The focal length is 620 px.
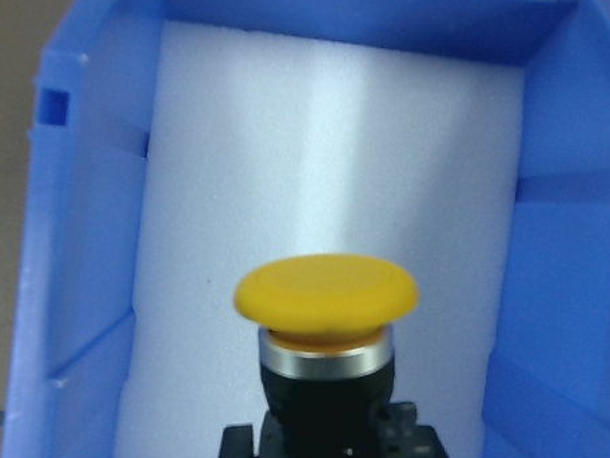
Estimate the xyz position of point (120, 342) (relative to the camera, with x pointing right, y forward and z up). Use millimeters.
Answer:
(-79, 263, -49)

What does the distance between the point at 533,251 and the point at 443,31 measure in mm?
106

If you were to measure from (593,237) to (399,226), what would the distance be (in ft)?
0.293

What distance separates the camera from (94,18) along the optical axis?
0.638ft

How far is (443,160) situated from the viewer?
0.300 metres

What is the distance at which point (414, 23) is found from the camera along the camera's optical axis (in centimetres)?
28.0

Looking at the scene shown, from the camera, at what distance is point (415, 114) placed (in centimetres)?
29.9

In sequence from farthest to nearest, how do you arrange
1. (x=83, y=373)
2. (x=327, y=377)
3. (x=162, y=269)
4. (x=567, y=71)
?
(x=162, y=269), (x=567, y=71), (x=83, y=373), (x=327, y=377)

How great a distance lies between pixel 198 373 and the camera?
0.954ft

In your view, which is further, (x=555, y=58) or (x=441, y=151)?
(x=441, y=151)

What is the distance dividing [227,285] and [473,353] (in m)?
0.123

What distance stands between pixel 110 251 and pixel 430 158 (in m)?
0.154

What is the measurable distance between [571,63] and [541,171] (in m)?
0.047

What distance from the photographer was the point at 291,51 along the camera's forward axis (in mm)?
294

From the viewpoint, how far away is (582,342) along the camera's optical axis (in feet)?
0.768

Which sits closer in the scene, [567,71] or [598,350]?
[598,350]

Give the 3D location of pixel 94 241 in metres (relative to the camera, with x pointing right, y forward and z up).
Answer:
(-0.075, 0.218, -0.004)

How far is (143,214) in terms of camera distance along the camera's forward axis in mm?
287

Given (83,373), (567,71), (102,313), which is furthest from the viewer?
(567,71)

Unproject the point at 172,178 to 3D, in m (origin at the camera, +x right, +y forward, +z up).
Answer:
(-0.062, 0.288, 0.024)

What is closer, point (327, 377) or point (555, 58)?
point (327, 377)

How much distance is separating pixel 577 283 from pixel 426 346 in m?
0.083

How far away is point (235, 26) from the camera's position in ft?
0.945
